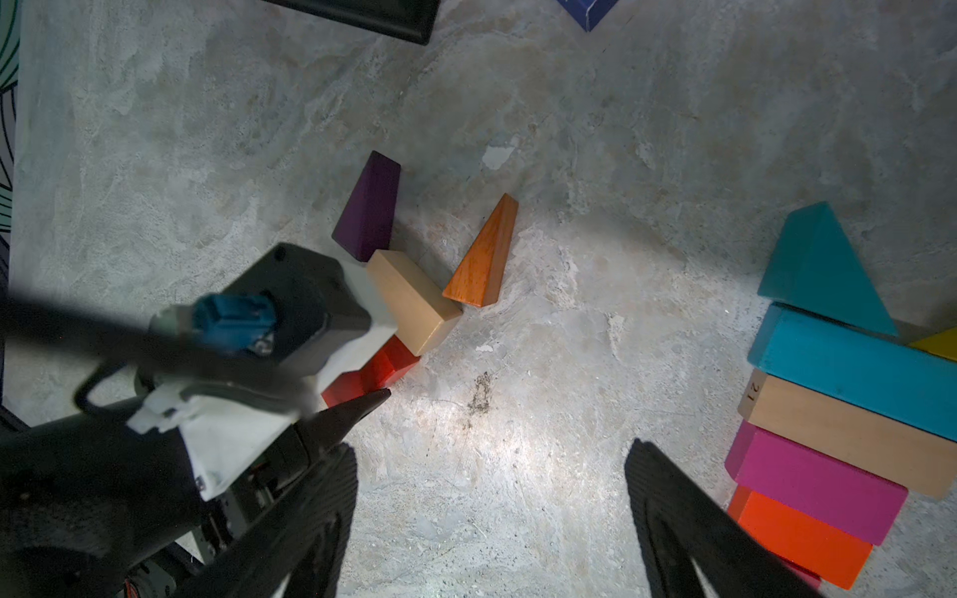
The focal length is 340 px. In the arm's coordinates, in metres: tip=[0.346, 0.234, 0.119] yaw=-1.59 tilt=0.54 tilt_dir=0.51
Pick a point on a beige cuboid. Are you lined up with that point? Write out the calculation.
Beige cuboid: pixel (426, 314)
Spot straight below the gripper: (543, 385)
Error right in the picture: about -0.064 m
Error up in the picture: about 0.040 m
Picture right, in the arm's axes = (cos(yaw), sin(yaw)) = (cos(-1.59), sin(-1.59)) = (-0.019, -1.000)
Picture up, in the arm's axes = (-sin(yaw), cos(yaw)) = (1.000, -0.019)
Move = error right * picture right + error up * picture up = -0.064 * (-0.019, -1.000) + 0.040 * (1.000, -0.019) = (0.041, 0.063) m
New position = tip + move = (0.346, 0.234) + (0.041, 0.063) = (0.387, 0.297) m
Length of the move = sqrt(0.041^2 + 0.063^2) = 0.075 m
Lined up (within 0.02 m)? 0.075 >= 0.02, so no
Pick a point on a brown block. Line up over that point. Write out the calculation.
Brown block: pixel (802, 418)
Spot straight below the gripper: (543, 385)
Error right in the picture: about 0.120 m
Error up in the picture: about -0.001 m
Picture right, in the arm's axes = (cos(yaw), sin(yaw)) = (cos(-1.59), sin(-1.59)) = (-0.019, -1.000)
Picture up, in the arm's axes = (-sin(yaw), cos(yaw)) = (1.000, -0.019)
Move = error right * picture right + error up * picture up = 0.120 * (-0.019, -1.000) + (-0.001) * (1.000, -0.019) = (-0.003, -0.120) m
New position = tip + move = (0.346, 0.234) + (-0.003, -0.120) = (0.343, 0.114) m
Length of the move = sqrt((-0.003)^2 + (-0.120)^2) = 0.120 m
Lined up before moving (within 0.02 m)? 0.120 >= 0.02, so no
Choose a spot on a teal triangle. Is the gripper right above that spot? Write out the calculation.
Teal triangle: pixel (815, 277)
Spot straight below the gripper: (543, 385)
Error right in the picture: about 0.119 m
Error up in the picture: about 0.059 m
Picture right, in the arm's axes = (cos(yaw), sin(yaw)) = (cos(-1.59), sin(-1.59)) = (-0.019, -1.000)
Picture up, in the arm's axes = (-sin(yaw), cos(yaw)) = (1.000, -0.019)
Move = error right * picture right + error up * picture up = 0.119 * (-0.019, -1.000) + 0.059 * (1.000, -0.019) = (0.057, -0.120) m
New position = tip + move = (0.346, 0.234) + (0.057, -0.120) = (0.403, 0.114) m
Length of the move = sqrt(0.057^2 + (-0.120)^2) = 0.133 m
Lined up (within 0.02 m)? 0.133 >= 0.02, so no
